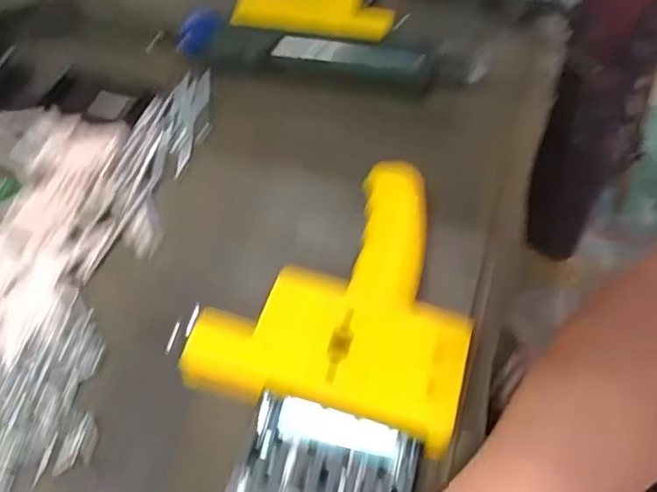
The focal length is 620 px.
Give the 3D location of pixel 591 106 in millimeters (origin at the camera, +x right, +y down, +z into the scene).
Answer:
(513, -272, 1208)

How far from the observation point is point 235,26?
0.478m

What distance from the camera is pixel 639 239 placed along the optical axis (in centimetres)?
146.9

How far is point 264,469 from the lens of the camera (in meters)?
0.273

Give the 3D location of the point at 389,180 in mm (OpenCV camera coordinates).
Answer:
(35, -38, 356)

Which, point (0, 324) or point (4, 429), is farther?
point (0, 324)

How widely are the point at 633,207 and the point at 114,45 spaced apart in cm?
129.1

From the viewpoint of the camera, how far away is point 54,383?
12.35 inches

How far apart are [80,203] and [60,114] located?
0.095m

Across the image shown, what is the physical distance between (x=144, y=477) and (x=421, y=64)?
348 millimetres

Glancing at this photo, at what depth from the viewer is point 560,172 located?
4.416 ft

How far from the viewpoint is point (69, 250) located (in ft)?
1.203

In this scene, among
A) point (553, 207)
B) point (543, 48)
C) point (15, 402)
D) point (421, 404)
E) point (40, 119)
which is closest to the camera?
point (421, 404)

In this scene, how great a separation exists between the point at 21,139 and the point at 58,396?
0.206 m

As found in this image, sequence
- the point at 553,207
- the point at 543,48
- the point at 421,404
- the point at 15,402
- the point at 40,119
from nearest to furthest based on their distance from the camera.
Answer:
1. the point at 421,404
2. the point at 15,402
3. the point at 40,119
4. the point at 543,48
5. the point at 553,207

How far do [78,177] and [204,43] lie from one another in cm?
14.4

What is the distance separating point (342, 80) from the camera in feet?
1.565

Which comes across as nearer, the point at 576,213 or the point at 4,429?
the point at 4,429

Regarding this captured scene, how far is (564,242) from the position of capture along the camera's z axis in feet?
4.433

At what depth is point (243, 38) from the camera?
47.2 centimetres

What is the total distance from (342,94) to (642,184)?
3.832 feet

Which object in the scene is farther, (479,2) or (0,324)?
(479,2)

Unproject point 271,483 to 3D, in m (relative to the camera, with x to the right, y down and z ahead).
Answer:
(-0.025, 0.104, 0.270)
